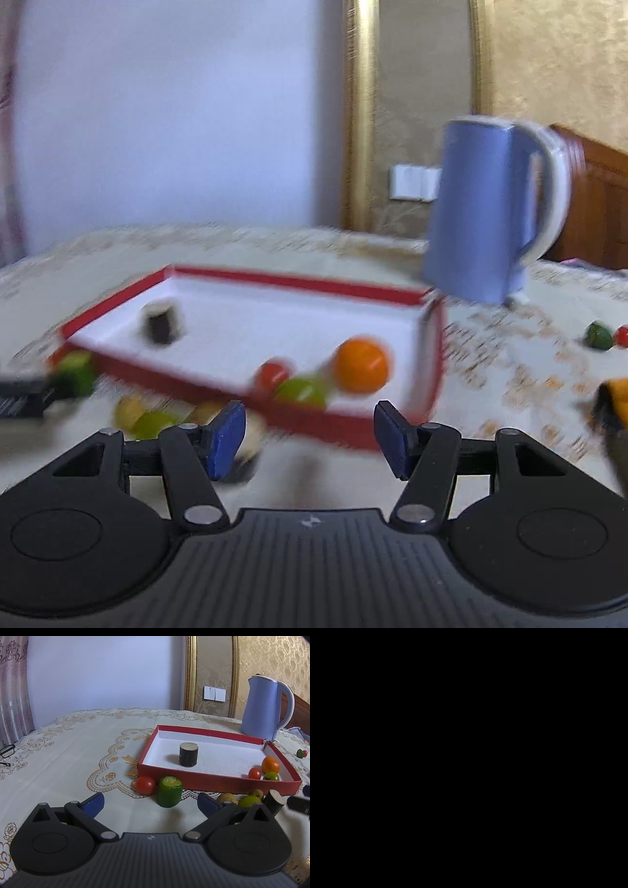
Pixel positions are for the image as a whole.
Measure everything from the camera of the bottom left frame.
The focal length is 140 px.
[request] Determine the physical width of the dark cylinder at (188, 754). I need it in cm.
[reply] About 3 cm, judging by the image.
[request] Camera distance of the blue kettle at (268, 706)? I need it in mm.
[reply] About 338 mm from the camera.
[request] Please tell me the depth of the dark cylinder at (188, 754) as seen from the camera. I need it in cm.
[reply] Depth: 24 cm.
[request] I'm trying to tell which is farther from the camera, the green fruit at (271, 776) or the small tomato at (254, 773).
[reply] Looks like the small tomato.
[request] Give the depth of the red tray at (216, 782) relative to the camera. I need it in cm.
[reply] Estimated at 19 cm.
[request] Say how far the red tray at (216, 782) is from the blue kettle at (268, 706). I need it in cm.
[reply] Around 39 cm.
